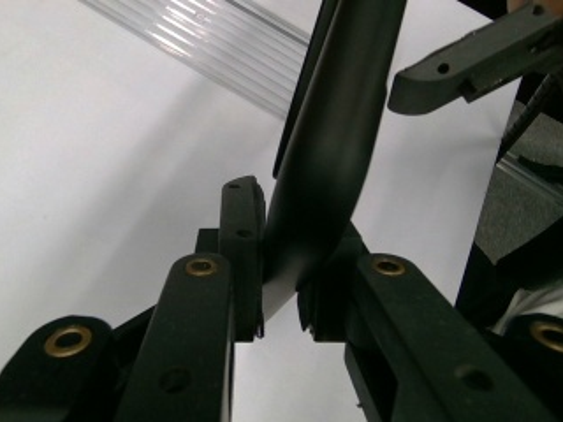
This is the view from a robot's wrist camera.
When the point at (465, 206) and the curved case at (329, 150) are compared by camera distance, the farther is the point at (465, 206).
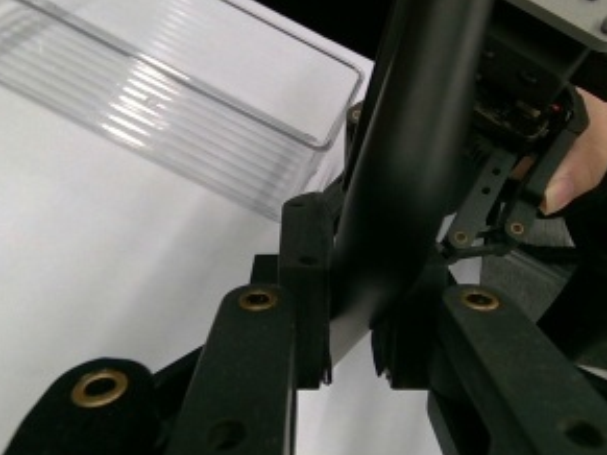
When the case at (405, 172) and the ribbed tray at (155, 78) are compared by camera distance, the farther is the ribbed tray.
